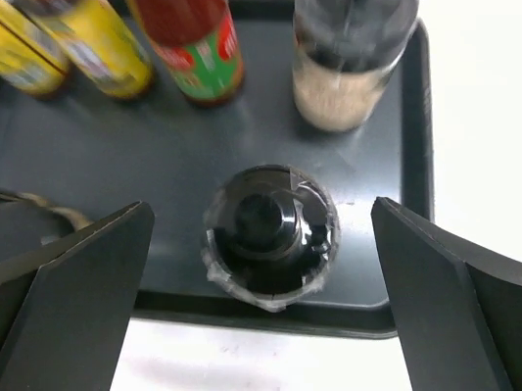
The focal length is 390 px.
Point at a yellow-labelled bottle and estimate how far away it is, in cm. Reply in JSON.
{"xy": [83, 24], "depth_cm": 21.3}
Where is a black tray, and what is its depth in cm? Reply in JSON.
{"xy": [88, 151], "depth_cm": 29.2}
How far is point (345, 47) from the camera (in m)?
0.19
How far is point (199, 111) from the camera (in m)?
0.30
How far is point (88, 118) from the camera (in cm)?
29.9
